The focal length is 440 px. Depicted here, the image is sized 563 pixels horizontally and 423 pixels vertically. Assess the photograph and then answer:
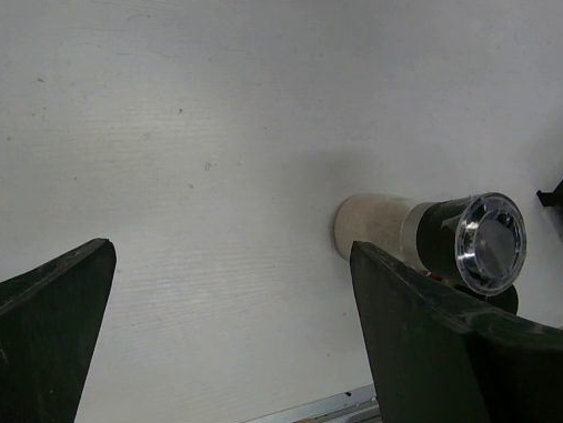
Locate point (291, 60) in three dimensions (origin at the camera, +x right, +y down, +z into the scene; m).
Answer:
(0.008, -0.123, 0.353)

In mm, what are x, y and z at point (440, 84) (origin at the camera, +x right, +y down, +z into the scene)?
(153, -122, 429)

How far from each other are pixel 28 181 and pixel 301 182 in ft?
0.664

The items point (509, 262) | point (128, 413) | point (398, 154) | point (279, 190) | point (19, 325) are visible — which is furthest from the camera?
point (398, 154)

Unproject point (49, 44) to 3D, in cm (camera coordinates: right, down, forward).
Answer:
(-15.2, -10.9, 27.0)

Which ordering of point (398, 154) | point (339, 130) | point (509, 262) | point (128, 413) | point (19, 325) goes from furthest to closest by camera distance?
point (398, 154)
point (339, 130)
point (128, 413)
point (509, 262)
point (19, 325)

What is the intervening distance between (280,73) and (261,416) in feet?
0.906

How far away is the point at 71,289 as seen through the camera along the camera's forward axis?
11.1 cm

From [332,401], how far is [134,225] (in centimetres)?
23.0

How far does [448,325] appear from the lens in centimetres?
8.2

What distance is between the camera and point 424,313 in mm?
92

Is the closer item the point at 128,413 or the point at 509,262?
the point at 509,262

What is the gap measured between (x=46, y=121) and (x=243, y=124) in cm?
14.0

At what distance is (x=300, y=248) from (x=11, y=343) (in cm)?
28.9

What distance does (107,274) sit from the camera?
5.51 inches

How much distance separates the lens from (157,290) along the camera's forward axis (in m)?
0.309

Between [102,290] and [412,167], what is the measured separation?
0.340 m

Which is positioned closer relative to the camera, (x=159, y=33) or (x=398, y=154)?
(x=159, y=33)

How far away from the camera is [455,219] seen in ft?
0.877

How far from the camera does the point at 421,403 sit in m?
0.095

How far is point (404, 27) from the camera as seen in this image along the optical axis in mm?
406

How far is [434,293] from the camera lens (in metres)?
0.099

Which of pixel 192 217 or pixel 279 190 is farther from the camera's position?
pixel 279 190
